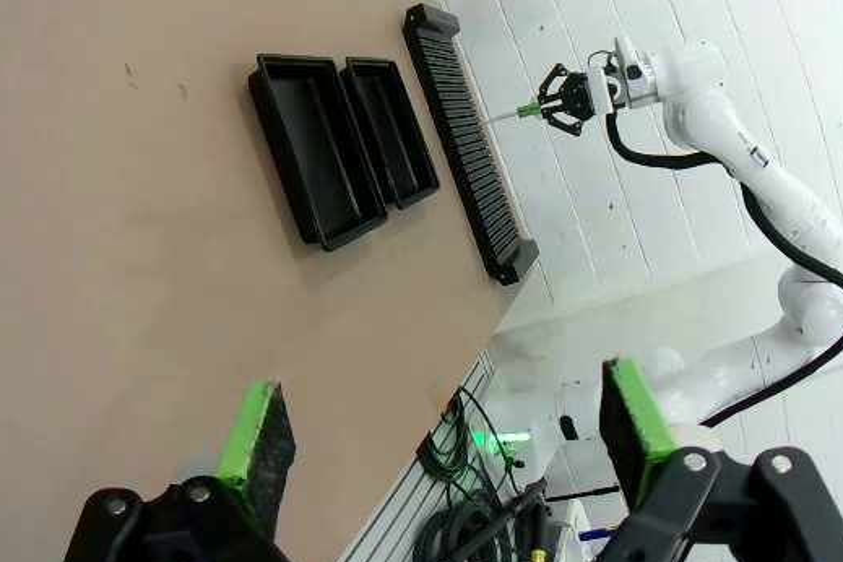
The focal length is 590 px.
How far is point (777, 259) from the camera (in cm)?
188.2
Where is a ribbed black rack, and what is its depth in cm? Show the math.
Location: (507, 254)
Opposite edges: (422, 5), (519, 279)
Span in the image = √((519 − 422)² + (279 − 5)²) = 291 px
Actual span ≈ 47.1 cm
Depth = focal length × actual span ÷ span in the image = 590 × 47.1 ÷ 291 = 95.5 cm
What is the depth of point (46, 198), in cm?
29.0
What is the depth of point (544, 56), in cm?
202.9
